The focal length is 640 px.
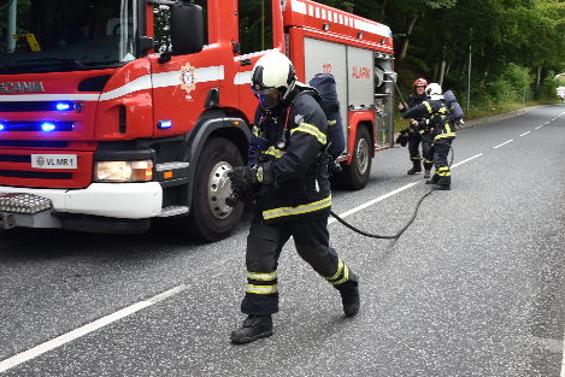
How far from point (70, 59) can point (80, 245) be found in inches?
76.9

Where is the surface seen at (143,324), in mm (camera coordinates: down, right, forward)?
(916, -932, 4509)

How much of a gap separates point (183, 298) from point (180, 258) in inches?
45.7

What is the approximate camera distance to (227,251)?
6395mm

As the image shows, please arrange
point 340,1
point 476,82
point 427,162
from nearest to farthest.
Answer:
point 427,162 < point 340,1 < point 476,82

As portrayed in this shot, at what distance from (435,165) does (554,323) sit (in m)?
6.30

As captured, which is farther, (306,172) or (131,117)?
(131,117)

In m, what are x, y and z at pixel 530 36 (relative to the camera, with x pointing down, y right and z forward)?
(-8.90, 14.57, 36.48)

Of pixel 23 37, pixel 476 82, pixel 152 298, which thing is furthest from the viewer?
pixel 476 82

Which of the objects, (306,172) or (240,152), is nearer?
(306,172)

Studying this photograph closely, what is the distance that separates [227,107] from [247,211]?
1.86 metres

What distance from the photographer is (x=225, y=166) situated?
6740 millimetres

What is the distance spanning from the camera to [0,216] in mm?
5858

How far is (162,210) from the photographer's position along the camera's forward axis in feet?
19.2

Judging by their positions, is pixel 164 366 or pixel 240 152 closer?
pixel 164 366

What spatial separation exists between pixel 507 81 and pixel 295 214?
168 ft

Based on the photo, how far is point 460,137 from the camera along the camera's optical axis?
2231 centimetres

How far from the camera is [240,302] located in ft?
16.3

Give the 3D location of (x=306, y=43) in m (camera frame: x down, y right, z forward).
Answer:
(-1.90, 0.32, 8.38)

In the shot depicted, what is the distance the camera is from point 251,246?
13.7 feet

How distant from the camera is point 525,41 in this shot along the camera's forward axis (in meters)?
35.8

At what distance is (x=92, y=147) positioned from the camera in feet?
18.8

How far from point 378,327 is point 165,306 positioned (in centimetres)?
157
